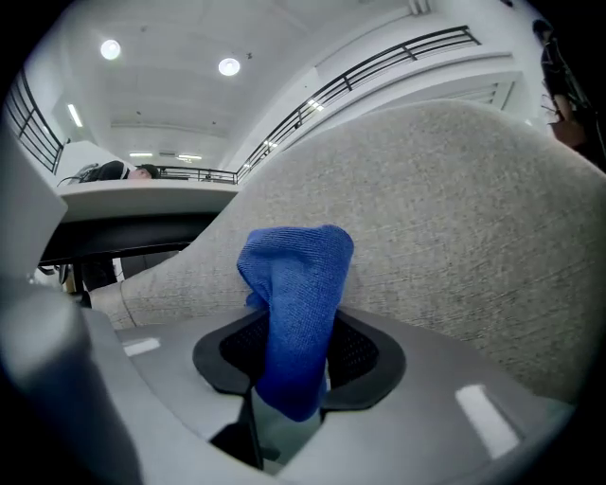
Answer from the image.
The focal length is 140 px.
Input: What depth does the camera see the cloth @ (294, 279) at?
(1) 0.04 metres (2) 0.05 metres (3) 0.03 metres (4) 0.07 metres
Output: (4) 0.07 metres
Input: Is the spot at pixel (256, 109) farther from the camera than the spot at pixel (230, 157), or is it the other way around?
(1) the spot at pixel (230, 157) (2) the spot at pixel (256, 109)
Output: (1) the spot at pixel (230, 157)
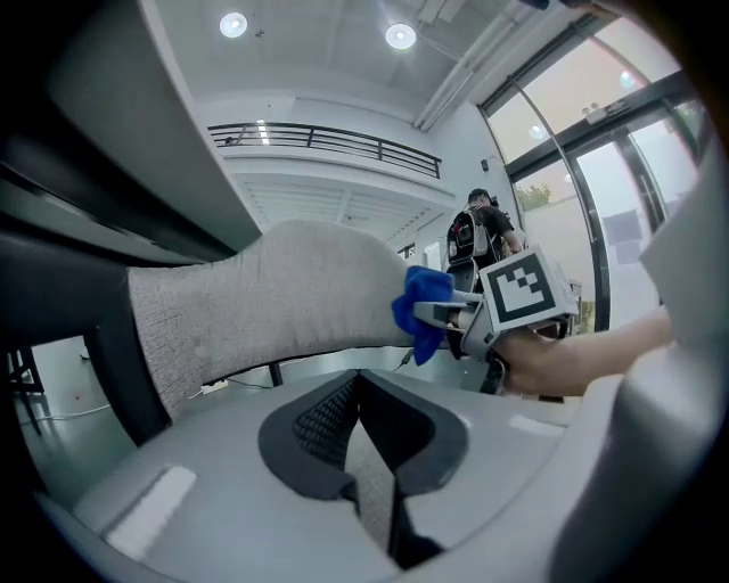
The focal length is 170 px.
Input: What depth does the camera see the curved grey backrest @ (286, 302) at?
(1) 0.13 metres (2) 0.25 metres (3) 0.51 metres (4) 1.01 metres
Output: (2) 0.25 metres
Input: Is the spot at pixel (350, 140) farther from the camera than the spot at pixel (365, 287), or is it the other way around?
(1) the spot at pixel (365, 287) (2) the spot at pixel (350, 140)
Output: (2) the spot at pixel (350, 140)
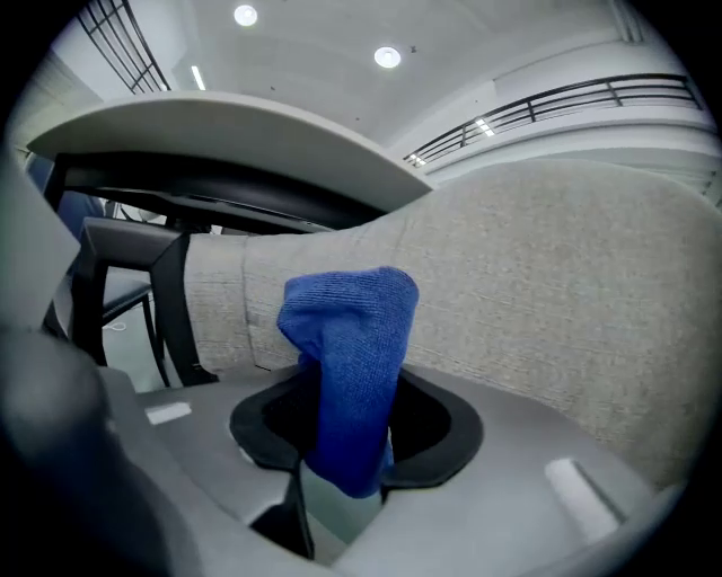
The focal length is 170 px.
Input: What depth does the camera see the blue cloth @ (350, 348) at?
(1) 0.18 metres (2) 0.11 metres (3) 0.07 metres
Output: (3) 0.07 metres
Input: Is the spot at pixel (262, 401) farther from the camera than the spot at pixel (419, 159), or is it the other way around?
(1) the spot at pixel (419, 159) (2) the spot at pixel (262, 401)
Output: (1) the spot at pixel (419, 159)
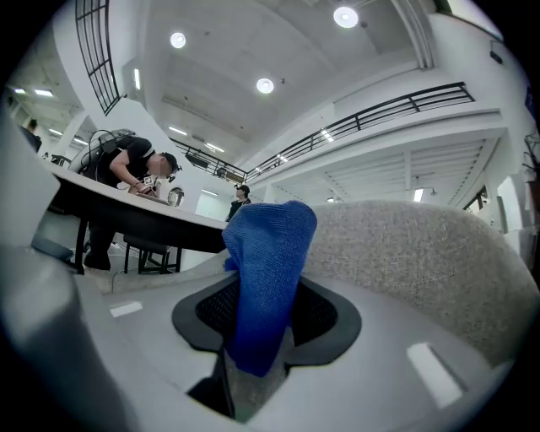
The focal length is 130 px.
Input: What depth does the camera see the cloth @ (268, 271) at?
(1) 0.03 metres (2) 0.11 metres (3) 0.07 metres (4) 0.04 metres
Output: (3) 0.07 metres
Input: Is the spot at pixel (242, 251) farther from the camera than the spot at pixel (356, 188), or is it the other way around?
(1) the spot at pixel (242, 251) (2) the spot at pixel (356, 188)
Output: (2) the spot at pixel (356, 188)
